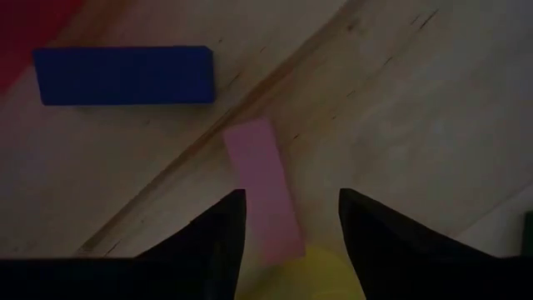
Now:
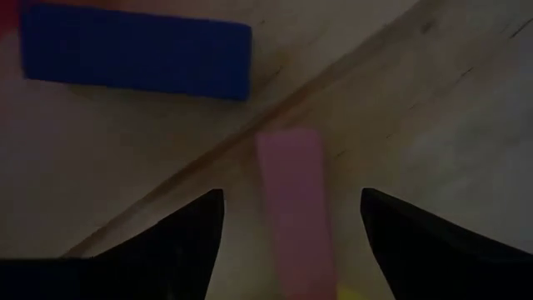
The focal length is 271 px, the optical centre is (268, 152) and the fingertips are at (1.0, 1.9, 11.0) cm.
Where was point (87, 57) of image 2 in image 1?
[89, 85]
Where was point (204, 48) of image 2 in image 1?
[175, 68]
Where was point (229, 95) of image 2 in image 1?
[199, 100]
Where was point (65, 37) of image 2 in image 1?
[71, 72]
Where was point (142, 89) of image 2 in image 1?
[133, 104]
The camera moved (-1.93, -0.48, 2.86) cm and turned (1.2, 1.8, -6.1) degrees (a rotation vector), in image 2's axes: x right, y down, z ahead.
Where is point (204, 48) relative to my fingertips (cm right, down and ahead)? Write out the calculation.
Match in image 1: (175, 68)
Lens distortion: small
Corrected for the turn = (175, 68) rotated by (-1.2, -1.8, 6.1) degrees = (175, 63)
Parallax in x = 175 - 204 = -29 px
Pixels from centre = 175 - 268 = -93 px
Depth = (focal length * move right - pixels from centre * move ahead) / parallax = (271 * (-1.93) - (-93) * 2.86) / (-29) = (-523.03 - (-265.98)) / (-29) = -257.05 / (-29) = 8.9 cm
Right of the camera = (x - centre x) * depth / focal length = (204 - 268) * 8.9 / 271 = -2.1 cm
Down from the camera = (y - centre y) * depth / focal length = (48 - 152) * 8.9 / 271 = -3.4 cm
From the fingertips = (right, down, depth) - fingertips = (-2.1, -3.4, 8.9) - (1.0, 1.9, 11.0) = (-3.1, -5.3, -2.1) cm
Would the fingertips close on that exact spot? no
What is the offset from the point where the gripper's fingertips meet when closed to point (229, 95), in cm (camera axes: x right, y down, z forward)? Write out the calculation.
Match in image 1: (199, 100)
Lens distortion: small
Corrected for the turn = (199, 100) rotated by (-1.2, -1.8, 6.1) degrees = (196, 98)
Parallax in x = 196 - 229 = -33 px
Pixels from centre = 196 - 268 = -72 px
Depth = (focal length * move right - pixels from centre * move ahead) / parallax = (271 * (-1.93) - (-72) * 2.86) / (-33) = (-523.03 - (-205.92)) / (-33) = -317.11 / (-33) = 9.6 cm
Right of the camera = (x - centre x) * depth / focal length = (229 - 268) * 9.6 / 271 = -1.4 cm
Down from the camera = (y - centre y) * depth / focal length = (95 - 152) * 9.6 / 271 = -2.0 cm
From the fingertips = (right, down, depth) - fingertips = (-1.4, -2.0, 9.6) - (1.0, 1.9, 11.0) = (-2.4, -3.9, -1.4) cm
Would the fingertips close on that exact spot? no
